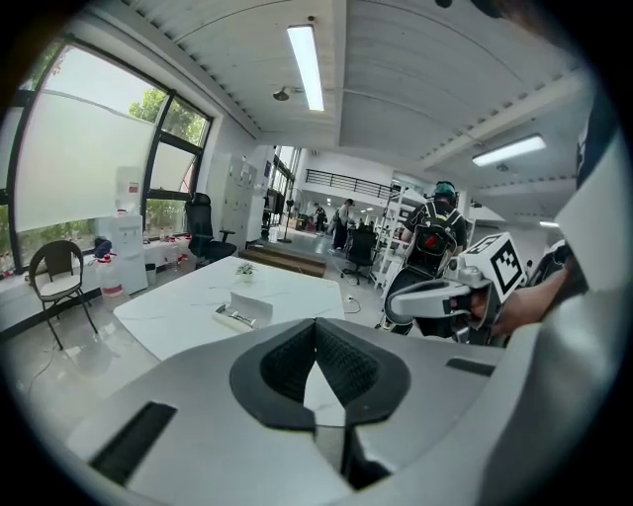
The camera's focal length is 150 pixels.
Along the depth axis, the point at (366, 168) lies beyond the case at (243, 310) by 3.78 m.
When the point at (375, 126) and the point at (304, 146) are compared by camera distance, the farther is the point at (304, 146).
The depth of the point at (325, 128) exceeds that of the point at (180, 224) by 0.41 m.
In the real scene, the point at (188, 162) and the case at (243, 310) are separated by 2.91 m, point to point.
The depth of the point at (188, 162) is 1.87 m.
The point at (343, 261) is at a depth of 3.46 m.
